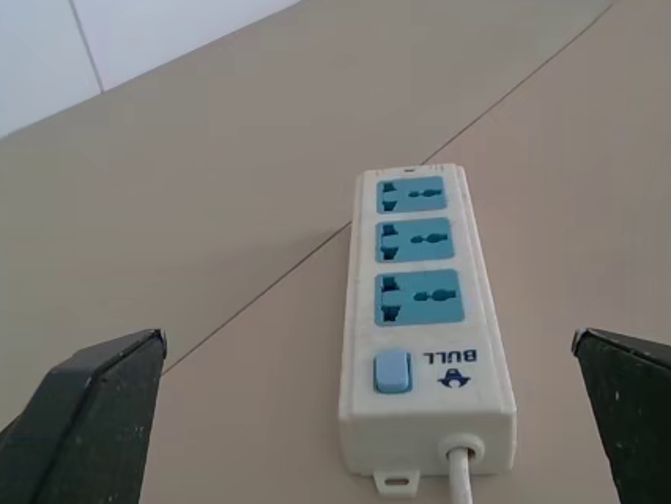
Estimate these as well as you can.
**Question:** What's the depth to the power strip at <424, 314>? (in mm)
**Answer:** 226

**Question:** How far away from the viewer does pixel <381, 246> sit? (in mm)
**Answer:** 266

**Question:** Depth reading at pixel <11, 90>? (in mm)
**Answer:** 554

